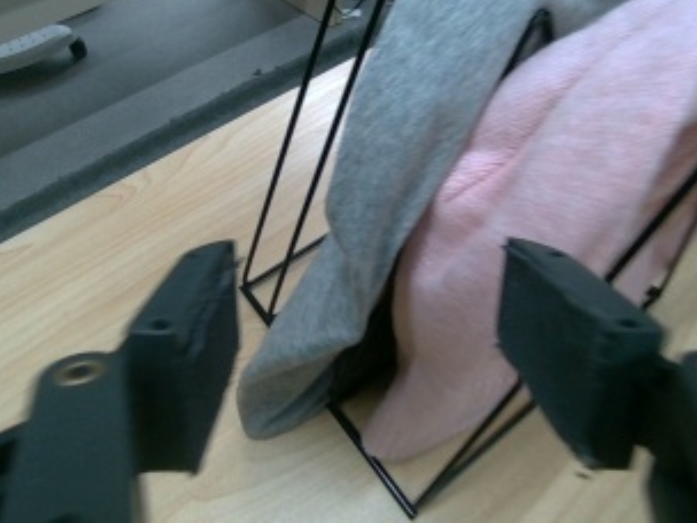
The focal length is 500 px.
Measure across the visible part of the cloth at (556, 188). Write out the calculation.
Real span ≈ 5.4 cm
Opposite edges: (487, 110), (616, 257)
Apparent span = √((616 - 487)² + (257 - 110)²) = 196 px
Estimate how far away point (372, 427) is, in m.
0.226
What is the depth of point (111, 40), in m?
1.654
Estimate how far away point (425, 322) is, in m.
0.155
